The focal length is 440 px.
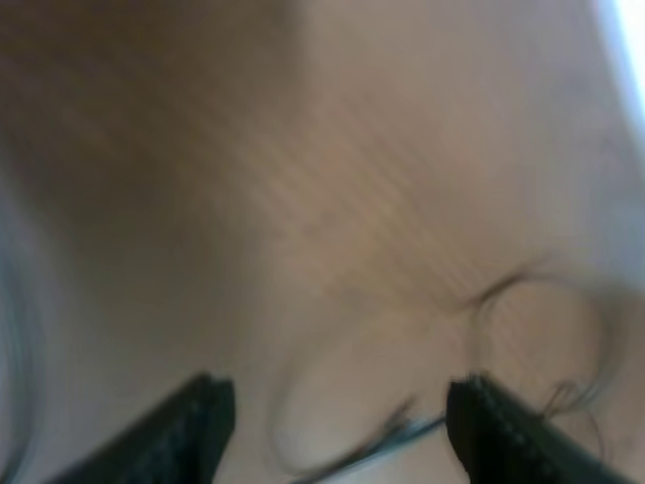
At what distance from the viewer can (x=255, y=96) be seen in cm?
19.9

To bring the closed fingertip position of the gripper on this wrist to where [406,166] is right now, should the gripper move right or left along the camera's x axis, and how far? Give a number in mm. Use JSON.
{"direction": "right", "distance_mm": 49}

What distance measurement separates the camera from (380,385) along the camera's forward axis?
12.02 inches

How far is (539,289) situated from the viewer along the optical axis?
43.1cm

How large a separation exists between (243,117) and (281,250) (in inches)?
2.70

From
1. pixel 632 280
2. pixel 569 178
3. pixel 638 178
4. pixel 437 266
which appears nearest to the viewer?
pixel 437 266

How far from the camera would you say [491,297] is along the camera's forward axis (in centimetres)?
37.4

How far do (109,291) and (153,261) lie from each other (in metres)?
0.020

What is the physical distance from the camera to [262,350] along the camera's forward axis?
0.770ft

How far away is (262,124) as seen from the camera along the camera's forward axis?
0.669 feet

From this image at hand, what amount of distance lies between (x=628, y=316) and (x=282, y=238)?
669mm

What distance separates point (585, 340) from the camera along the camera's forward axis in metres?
0.556

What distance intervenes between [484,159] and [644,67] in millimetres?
273

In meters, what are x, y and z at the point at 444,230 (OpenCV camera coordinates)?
(0.087, -0.008, 0.308)

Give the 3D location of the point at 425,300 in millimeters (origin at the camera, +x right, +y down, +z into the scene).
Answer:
(75, 42, 314)

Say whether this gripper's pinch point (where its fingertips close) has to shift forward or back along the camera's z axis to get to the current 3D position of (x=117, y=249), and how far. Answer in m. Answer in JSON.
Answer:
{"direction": "forward", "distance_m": 0.083}

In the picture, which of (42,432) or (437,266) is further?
(437,266)

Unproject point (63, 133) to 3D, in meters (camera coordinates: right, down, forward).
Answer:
(-0.092, -0.038, 0.158)

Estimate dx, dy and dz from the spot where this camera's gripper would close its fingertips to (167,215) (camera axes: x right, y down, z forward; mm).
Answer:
(-69, -45, 92)

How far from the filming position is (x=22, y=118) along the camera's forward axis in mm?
150

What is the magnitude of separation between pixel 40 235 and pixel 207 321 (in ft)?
0.260

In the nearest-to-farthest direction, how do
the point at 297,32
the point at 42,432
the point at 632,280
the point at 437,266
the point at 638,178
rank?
the point at 42,432, the point at 297,32, the point at 437,266, the point at 638,178, the point at 632,280

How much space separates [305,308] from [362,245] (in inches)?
2.00

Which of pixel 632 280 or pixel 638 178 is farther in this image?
pixel 632 280

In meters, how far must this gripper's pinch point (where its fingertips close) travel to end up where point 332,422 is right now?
0.206

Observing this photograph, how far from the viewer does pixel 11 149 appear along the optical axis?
15.0 cm

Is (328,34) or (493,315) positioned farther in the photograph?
(493,315)
